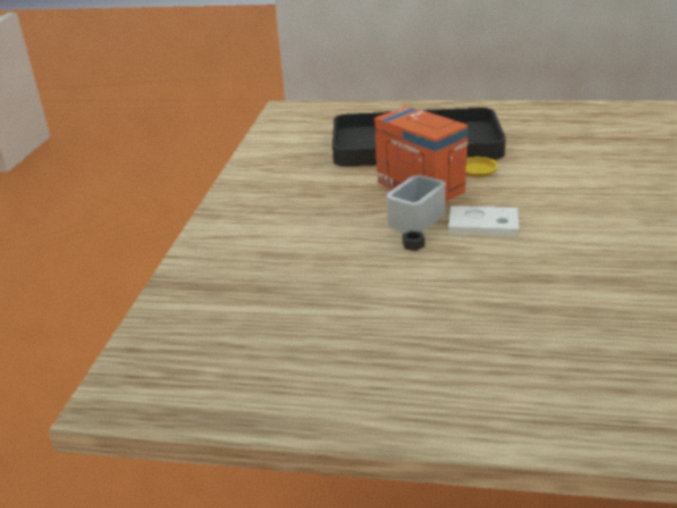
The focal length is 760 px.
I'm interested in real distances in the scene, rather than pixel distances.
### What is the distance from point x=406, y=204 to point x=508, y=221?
Around 13.4 centimetres.

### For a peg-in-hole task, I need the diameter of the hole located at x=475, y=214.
Around 2.8 centimetres.

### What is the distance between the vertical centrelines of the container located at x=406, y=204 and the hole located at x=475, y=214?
Around 7.6 centimetres.

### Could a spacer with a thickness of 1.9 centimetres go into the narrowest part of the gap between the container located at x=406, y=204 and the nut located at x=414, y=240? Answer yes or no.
No.

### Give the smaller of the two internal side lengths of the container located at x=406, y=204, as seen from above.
Around 3.9 centimetres.

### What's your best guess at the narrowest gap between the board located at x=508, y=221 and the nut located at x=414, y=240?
Around 3.9 centimetres.

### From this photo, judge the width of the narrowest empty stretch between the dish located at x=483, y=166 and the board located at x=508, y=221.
Around 10.5 centimetres.

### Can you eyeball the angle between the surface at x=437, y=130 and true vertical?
Around 89 degrees.

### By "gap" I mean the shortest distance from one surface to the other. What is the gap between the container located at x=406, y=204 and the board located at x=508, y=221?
Around 0.8 centimetres.

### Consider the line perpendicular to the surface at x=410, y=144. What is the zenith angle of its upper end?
Around 90 degrees.

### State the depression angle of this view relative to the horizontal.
Around 31 degrees.

